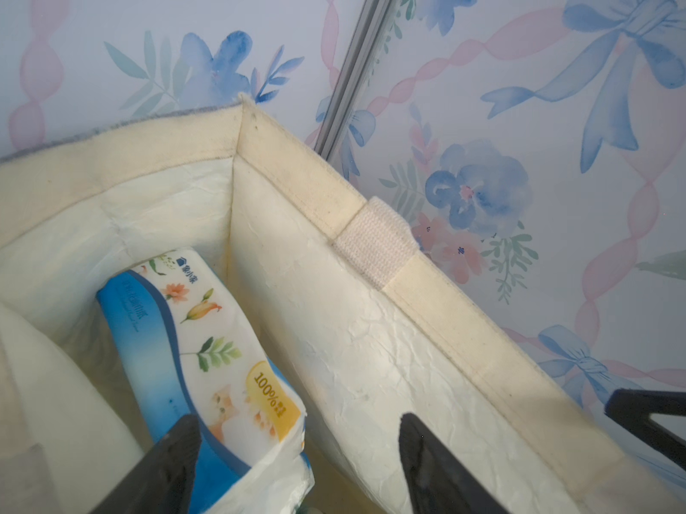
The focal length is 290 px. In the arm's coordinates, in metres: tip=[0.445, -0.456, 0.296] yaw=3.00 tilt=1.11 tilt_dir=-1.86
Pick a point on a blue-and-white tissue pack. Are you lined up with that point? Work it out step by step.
Blue-and-white tissue pack: at (206, 346)
Spot straight below the gripper: (274, 439)
Offset right in the image ≈ -0.036 m
Offset up in the image ≈ 0.038 m
Image right, in the arm's axes = (cos(yaw), sin(yaw)) = (cos(3.00), sin(3.00)) = (-0.990, 0.141)
Image up, in the arm's axes = (-sin(yaw), cos(yaw)) = (-0.141, -0.990)
Move = offset right * image right + offset up * image up = -0.036 * (-0.990, 0.141) + 0.038 * (-0.141, -0.990) = (0.030, -0.043) m
Goal = tip + move = (0.445, -0.456) + (0.030, -0.043) = (0.475, -0.499) m
Distance to move = sqrt(0.030^2 + (-0.043)^2) = 0.052 m
Lined up (within 0.02 m)? 0.052 >= 0.02, so no
